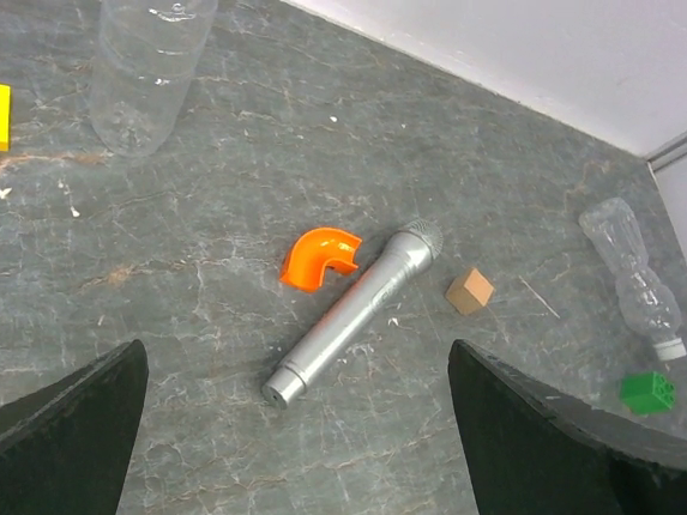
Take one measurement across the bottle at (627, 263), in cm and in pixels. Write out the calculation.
True size ≈ 20.7 cm
Edge pixels: (599, 205), (673, 358)
Size in pixels = √((673 - 599)² + (358 - 205)²) = 170 px
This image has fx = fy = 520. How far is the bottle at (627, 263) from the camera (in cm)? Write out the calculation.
Distance = focal length · true size / size in pixels = 520 · 20.7 / 170 = 63.3 cm
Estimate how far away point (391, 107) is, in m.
0.598
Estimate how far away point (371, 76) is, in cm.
60.4
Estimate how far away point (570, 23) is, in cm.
65.7
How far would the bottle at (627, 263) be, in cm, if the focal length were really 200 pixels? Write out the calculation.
Distance = focal length · true size / size in pixels = 200 · 20.7 / 170 = 24.4 cm
